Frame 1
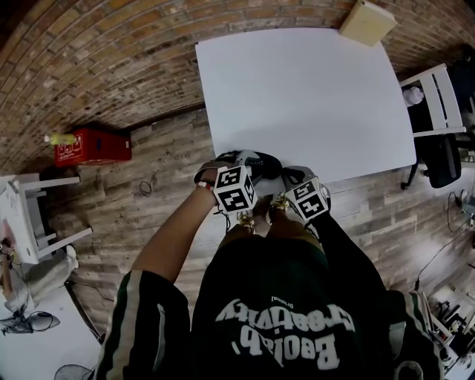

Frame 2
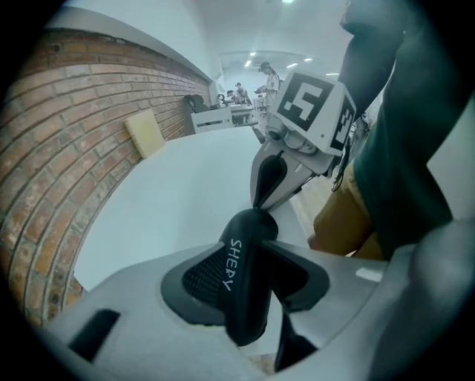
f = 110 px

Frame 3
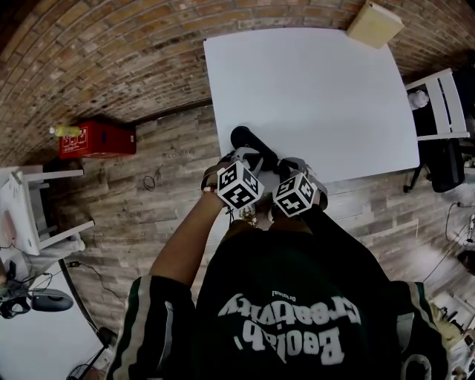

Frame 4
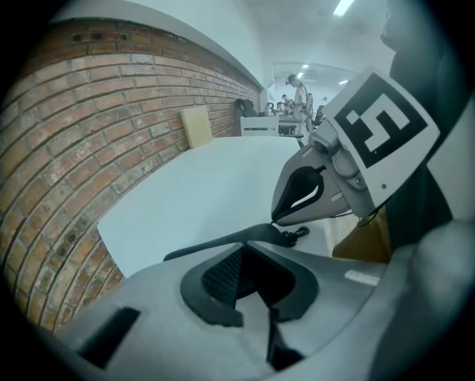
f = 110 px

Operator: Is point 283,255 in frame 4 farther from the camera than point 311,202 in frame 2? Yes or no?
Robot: No
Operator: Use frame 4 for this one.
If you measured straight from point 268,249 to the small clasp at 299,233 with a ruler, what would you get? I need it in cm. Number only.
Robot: 11.4
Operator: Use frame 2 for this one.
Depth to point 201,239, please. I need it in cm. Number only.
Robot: 17.6
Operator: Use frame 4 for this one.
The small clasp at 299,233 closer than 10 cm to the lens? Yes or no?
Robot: No
